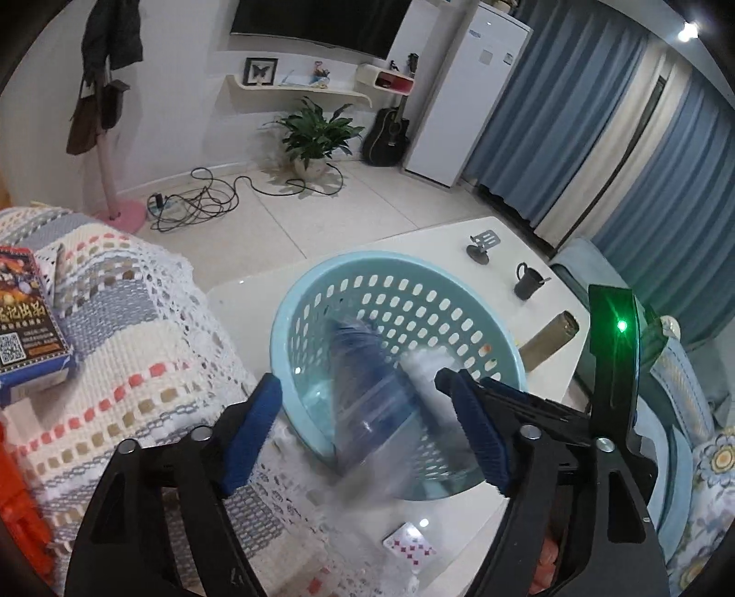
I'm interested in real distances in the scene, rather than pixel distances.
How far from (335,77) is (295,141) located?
56.6cm

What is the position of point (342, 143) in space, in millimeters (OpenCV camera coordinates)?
(-146, -929, 1445)

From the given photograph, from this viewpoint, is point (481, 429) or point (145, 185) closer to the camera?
point (481, 429)

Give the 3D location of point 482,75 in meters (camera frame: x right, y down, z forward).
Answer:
(0.848, -1.690, 1.440)

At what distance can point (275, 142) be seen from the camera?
152.0 centimetres

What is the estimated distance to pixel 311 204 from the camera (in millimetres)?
1488

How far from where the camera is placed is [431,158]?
2.04 meters

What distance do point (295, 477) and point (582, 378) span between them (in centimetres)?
162.7

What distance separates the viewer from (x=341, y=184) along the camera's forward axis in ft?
5.67

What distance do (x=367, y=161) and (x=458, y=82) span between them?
99.5 centimetres

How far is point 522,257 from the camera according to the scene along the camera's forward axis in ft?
3.35

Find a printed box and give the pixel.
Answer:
[27,312]

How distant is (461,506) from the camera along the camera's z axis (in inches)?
14.18

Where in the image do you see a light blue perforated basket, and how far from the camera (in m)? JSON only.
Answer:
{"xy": [395, 293], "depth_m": 0.364}

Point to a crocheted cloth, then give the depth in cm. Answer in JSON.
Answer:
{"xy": [129, 349], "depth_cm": 9.9}

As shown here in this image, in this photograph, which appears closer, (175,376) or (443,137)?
(175,376)

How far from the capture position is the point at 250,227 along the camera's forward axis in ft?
4.04

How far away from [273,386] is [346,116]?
2.05m

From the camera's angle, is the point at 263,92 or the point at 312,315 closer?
the point at 312,315

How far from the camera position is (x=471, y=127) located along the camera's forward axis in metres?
1.78
